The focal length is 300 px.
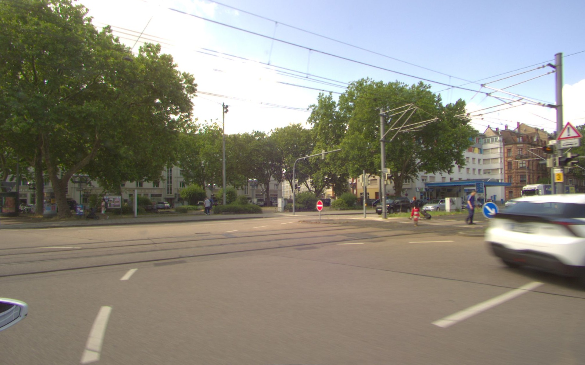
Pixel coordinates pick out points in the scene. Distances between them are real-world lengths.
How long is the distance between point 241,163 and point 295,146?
15.5 m

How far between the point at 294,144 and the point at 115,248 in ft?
204

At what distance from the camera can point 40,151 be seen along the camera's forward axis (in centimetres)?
3193

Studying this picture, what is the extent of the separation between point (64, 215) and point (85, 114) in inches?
398

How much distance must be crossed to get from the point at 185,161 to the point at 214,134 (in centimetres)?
785

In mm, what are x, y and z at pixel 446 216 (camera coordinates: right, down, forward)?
(12294, 2147, 23924)

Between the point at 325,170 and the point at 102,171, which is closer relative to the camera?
the point at 102,171

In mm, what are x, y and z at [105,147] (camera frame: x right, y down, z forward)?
(-22604, -4673, 36026)

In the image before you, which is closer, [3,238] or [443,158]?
[3,238]

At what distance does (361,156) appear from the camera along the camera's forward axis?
1869 inches

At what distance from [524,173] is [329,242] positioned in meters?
89.9

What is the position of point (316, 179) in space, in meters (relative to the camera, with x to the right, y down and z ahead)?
(4.82, -1.74, 60.36)

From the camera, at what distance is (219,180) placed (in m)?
57.3

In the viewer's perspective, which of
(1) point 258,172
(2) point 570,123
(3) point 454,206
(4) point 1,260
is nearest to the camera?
(4) point 1,260

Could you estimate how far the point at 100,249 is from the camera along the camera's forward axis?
852 centimetres

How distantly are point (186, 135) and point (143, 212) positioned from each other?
30.6m

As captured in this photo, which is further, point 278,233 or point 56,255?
point 278,233

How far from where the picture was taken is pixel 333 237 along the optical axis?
1109cm

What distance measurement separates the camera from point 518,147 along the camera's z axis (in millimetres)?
78877

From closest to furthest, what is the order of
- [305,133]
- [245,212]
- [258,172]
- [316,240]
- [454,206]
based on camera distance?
1. [316,240]
2. [454,206]
3. [245,212]
4. [305,133]
5. [258,172]

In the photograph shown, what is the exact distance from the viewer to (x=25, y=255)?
24.9 ft

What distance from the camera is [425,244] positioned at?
9161 mm

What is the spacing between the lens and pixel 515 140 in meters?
79.8
